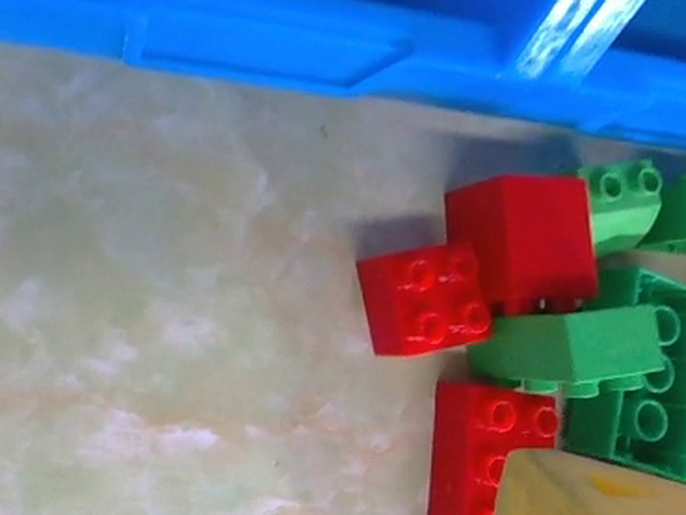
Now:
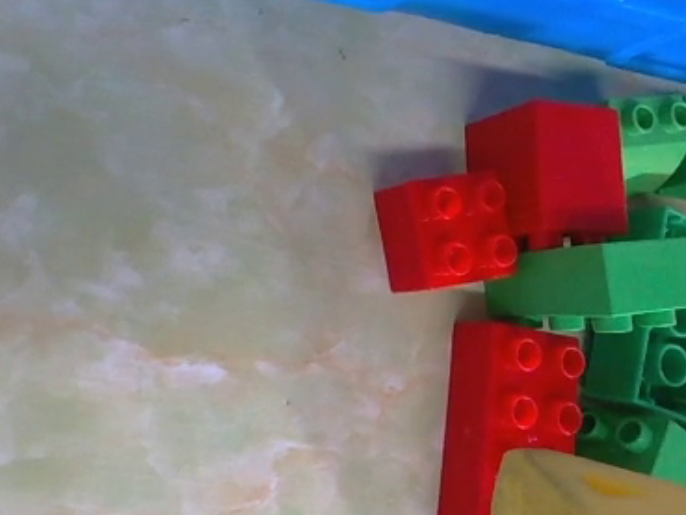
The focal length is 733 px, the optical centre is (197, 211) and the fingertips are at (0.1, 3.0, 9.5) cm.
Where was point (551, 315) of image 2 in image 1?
[524, 377]
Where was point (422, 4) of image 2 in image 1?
[393, 91]
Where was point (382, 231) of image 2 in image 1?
[364, 298]
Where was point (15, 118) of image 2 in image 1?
[18, 209]
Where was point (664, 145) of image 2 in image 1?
[634, 210]
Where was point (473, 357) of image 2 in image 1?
[451, 419]
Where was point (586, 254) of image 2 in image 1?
[551, 324]
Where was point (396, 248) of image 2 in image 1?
[377, 315]
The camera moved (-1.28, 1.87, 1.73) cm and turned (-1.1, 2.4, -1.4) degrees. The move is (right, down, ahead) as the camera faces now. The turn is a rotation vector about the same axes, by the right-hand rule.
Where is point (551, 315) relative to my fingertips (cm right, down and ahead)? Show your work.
Same point in image 1: (524, 377)
Lens distortion: small
Corrected for the turn = (524, 377) rotated by (1.1, -2.4, 1.4) degrees = (483, 367)
Shift in x = 483 - 551 = -68 px
Pixels from centre = 483 - 197 = 286 px
Depth = (focal length * move right - pixels from centre * move ahead) / shift = (733 * (-1.28) - 286 * 1.73) / (-68) = (-938.24 - 494.78) / (-68) = -1433.02 / (-68) = 21.1 cm
Right of the camera = (x - centre x) * depth / focal length = (551 - 197) * 21.1 / 733 = 10.2 cm
Down from the camera = (y - centre y) * depth / focal length = (315 - 211) * 21.1 / 733 = 3.0 cm
Offset = (right, down, depth) - fingertips = (10.2, 3.0, 21.1) - (0.1, 3.0, 9.5) = (10.1, 0.0, 11.6) cm
Would the fingertips close on that exact spot? no
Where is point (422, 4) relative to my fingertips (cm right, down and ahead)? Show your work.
Same point in image 1: (393, 91)
Lens distortion: small
Corrected for the turn = (393, 91) rotated by (1.1, -2.4, 1.4) degrees = (364, 82)
Shift in y = 82 - 4 = 78 px
Pixels from centre = 82 - 211 = -129 px
Depth = (focal length * move down - pixels from centre * move ahead) / shift = (733 * 1.87 - (-129) * 1.73) / 78 = (1370.71 - (-223.17)) / 78 = 1593.88 / 78 = 20.4 cm
Right of the camera = (x - centre x) * depth / focal length = (422 - 197) * 20.4 / 733 = 6.3 cm
Down from the camera = (y - centre y) * depth / focal length = (4 - 211) * 20.4 / 733 = -5.8 cm
Offset = (right, down, depth) - fingertips = (6.3, -5.8, 20.4) - (0.1, 3.0, 9.5) = (6.2, -8.8, 10.9) cm
Would the fingertips close on that exact spot? no
